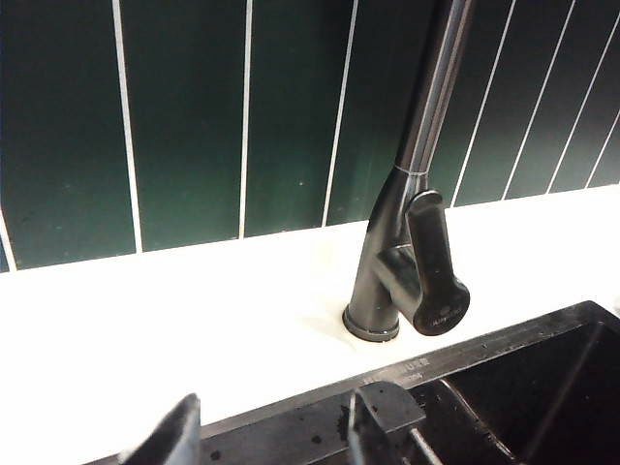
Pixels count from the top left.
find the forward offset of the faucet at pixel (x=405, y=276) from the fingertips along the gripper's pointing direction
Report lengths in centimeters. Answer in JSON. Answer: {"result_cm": 18.3}
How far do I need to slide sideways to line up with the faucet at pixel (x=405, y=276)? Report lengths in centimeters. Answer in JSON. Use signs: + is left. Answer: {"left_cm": -6.7}
